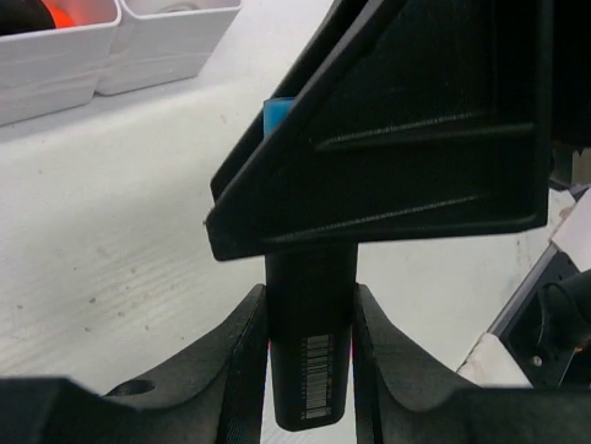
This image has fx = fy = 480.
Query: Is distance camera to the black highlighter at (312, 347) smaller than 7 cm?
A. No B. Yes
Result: A
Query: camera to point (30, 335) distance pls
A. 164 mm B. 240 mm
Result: B
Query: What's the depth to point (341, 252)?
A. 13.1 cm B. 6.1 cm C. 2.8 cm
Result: A
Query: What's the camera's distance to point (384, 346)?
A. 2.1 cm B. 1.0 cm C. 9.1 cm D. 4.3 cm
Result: C
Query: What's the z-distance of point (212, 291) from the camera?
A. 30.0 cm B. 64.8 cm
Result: A
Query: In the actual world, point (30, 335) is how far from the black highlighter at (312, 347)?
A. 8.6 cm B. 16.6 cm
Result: B
